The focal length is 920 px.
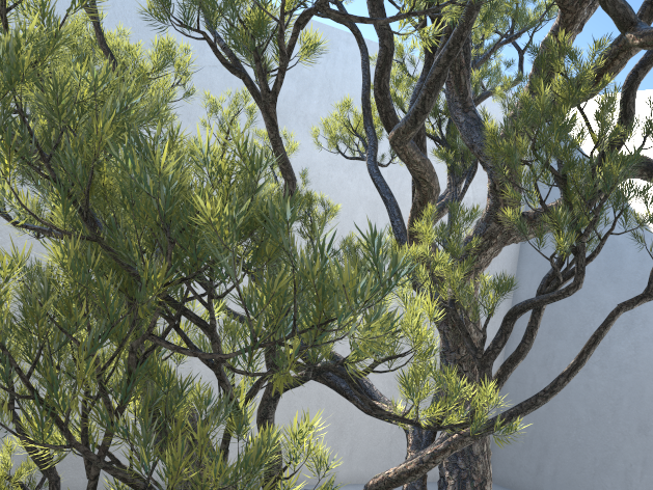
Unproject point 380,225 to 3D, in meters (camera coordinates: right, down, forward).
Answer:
(0.34, -0.12, 5.81)

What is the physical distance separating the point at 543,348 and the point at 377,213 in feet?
5.05

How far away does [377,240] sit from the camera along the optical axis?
0.69m

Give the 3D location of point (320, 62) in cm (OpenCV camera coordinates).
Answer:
(-3, -106, 550)

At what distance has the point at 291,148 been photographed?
9.79 feet

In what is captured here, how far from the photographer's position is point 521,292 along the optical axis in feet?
21.2

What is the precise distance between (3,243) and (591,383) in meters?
3.64

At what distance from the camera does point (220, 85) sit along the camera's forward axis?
16.9 ft

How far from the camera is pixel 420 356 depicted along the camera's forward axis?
52.0 inches

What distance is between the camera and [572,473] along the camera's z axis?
19.2 ft

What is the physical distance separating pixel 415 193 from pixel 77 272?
137cm

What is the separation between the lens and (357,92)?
18.6 feet

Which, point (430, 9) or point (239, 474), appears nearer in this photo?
point (239, 474)

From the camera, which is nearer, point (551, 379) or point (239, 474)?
point (239, 474)

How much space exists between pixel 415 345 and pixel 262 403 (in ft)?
1.18

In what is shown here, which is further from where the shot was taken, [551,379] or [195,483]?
[551,379]

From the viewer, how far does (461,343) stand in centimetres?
236

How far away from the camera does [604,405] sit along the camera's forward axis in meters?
5.73

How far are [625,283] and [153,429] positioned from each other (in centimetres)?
533

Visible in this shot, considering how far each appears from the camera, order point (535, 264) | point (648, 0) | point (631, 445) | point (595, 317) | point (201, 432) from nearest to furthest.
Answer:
point (201, 432) → point (648, 0) → point (631, 445) → point (595, 317) → point (535, 264)

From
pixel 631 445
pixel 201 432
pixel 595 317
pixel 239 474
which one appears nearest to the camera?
pixel 239 474

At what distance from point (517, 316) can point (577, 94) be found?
437 millimetres

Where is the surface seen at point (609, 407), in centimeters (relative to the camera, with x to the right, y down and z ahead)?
(180, 103, 570)
